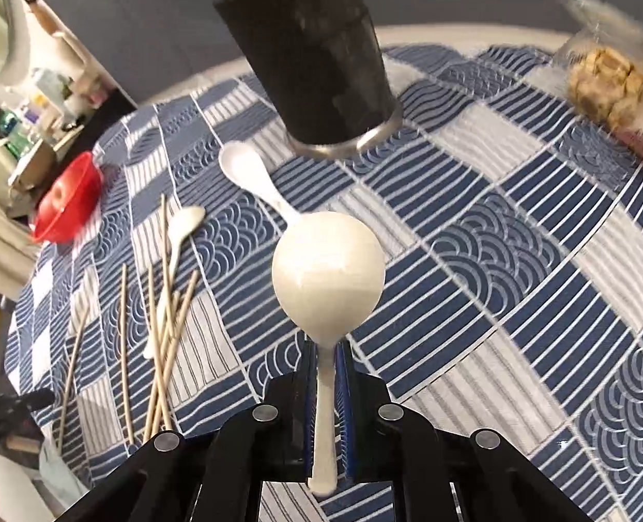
The spot at (131, 417) nearer to the lens than the spot at (263, 24)?
=> no
Find the distance between the spot at (91, 414) and the camera. (Unit: meters)
=> 0.233 m
Q: distance between the spot at (131, 417) and the spot at (70, 234), in meters?
=> 0.349 m
In terms of distance from the camera, by what margin does the spot at (139, 65) exceed the spot at (70, 234), in meters?
=> 0.108 m
